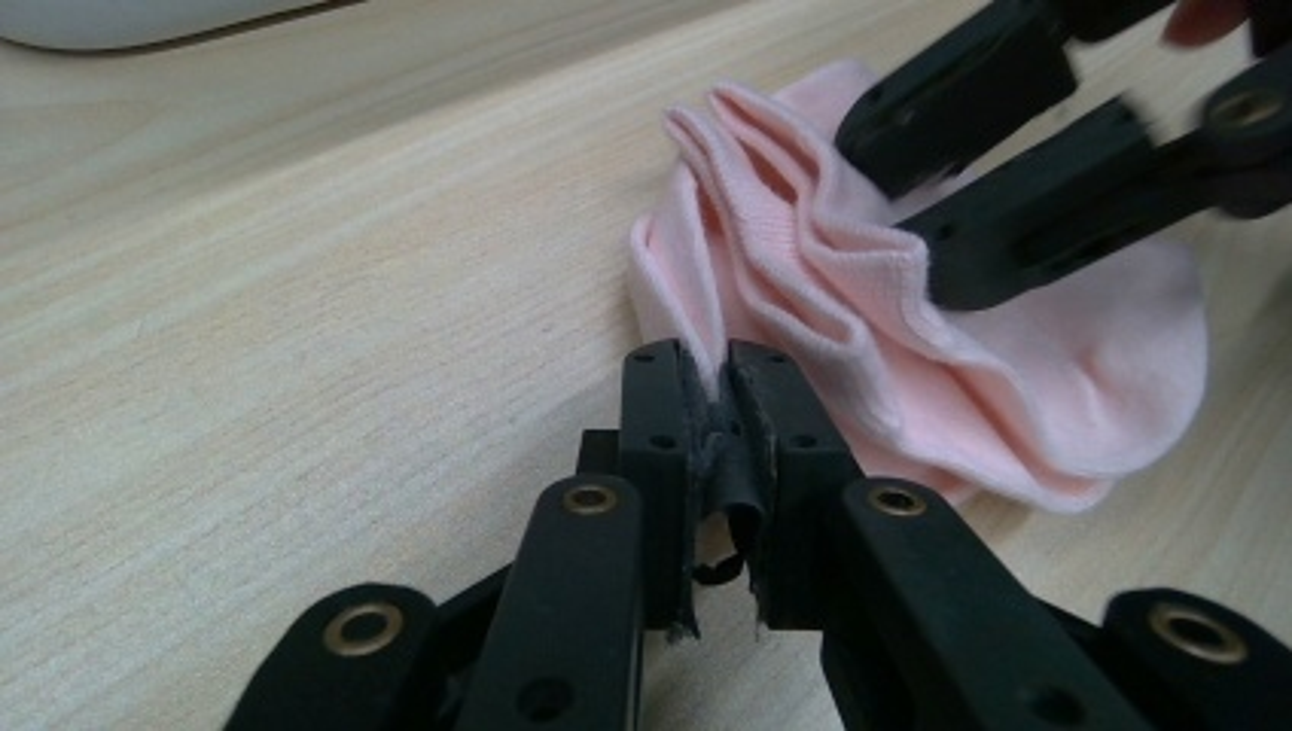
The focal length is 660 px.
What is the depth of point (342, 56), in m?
0.149
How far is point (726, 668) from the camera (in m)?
0.098
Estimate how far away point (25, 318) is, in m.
0.105
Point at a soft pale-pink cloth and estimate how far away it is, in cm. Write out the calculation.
Pixel: (1019, 400)
Endpoints: (680, 164), (1168, 445)
Apparent size = sqrt((1168 - 680)^2 + (445 - 164)^2) = 563 px
Real size: about 8.8 cm
Distance = focal length * real size / apparent size = 660 * 8.8 / 563 = 10.3 cm
